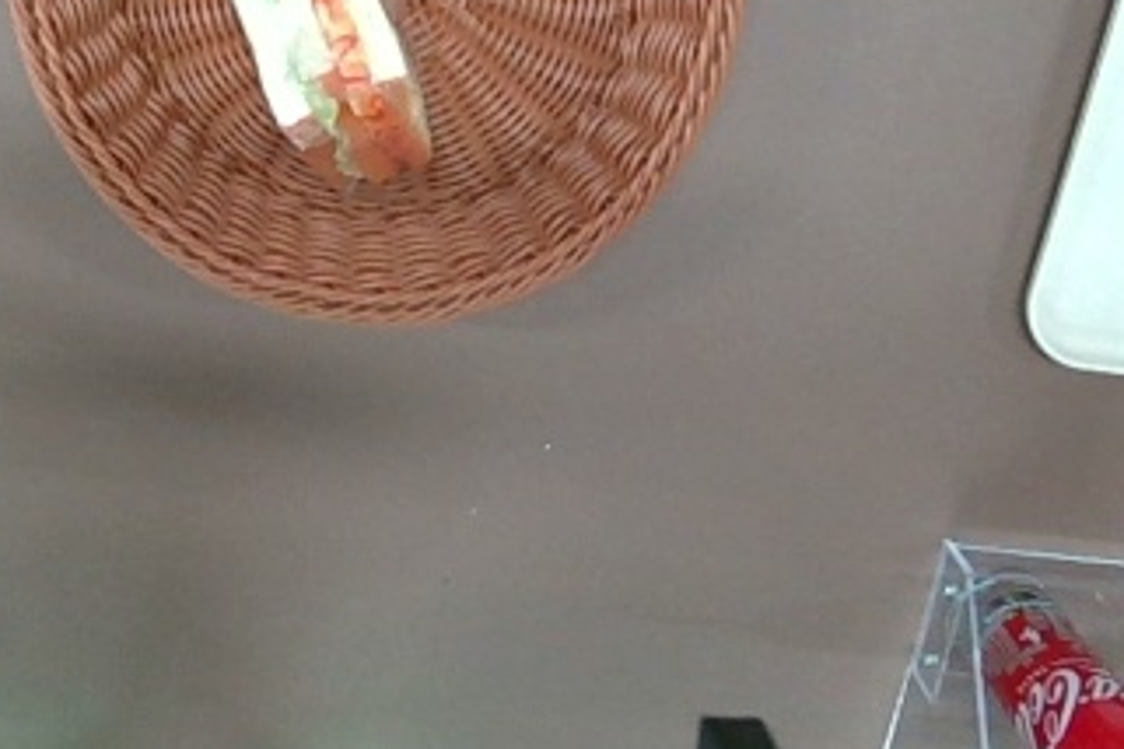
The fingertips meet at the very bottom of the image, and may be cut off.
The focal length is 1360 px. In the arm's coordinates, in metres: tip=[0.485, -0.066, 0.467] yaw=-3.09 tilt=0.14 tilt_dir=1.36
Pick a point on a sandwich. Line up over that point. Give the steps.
Sandwich: at (320, 1)
Where the gripper would land: (406, 145)
Gap right in the picture ≈ -0.031 m
Gap up in the picture ≈ 0.055 m
Picture right, in the arm's axes = (cos(yaw), sin(yaw)) = (cos(-3.09), sin(-3.09)) = (-0.999, -0.052)
Picture up, in the arm's axes = (-sin(yaw), cos(yaw)) = (0.052, -0.999)
Move = gap right · picture right + gap up · picture up = -0.031 · (-0.999, -0.052) + 0.055 · (0.052, -0.999) = (0.034, -0.053) m
Target = tip + move = (0.485, -0.066) + (0.034, -0.053) = (0.519, -0.119) m
Length of the move = √(0.034² + (-0.053)²) = 0.063 m
Already lined up (within 0.02 m)? 0.063 ≥ 0.02, so no
